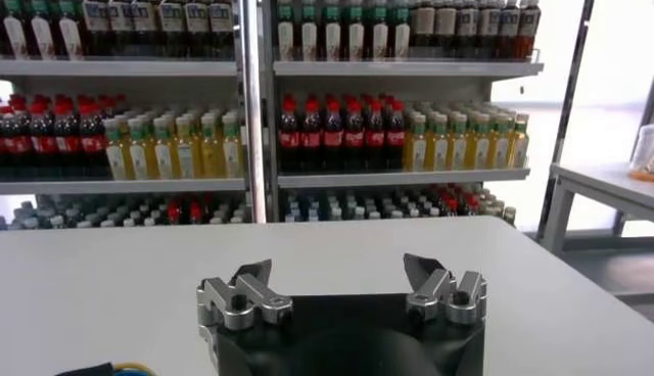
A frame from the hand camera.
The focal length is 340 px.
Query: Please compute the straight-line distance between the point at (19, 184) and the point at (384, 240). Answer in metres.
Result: ~1.159 metres
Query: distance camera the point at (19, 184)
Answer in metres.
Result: ~1.038 metres
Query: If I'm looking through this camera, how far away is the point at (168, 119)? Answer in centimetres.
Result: ~108.0 centimetres
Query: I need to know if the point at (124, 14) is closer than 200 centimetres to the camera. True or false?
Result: true
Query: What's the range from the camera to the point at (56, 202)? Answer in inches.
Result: ~49.2 inches
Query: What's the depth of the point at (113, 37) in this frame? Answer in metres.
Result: ~1.001 metres
